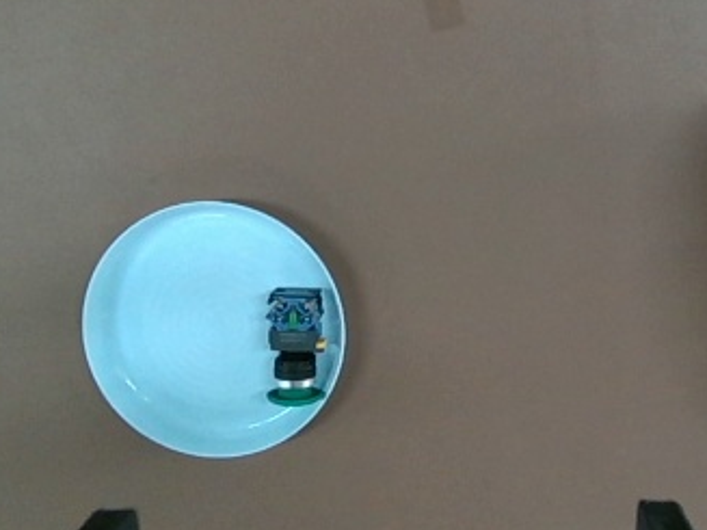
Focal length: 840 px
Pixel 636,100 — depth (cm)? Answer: 54.8
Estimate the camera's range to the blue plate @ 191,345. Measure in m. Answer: 0.621
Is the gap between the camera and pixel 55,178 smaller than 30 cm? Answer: no
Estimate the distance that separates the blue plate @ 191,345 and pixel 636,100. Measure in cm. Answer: 35.8
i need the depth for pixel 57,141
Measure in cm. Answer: 60.6
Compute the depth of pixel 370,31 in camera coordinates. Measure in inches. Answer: 22.1
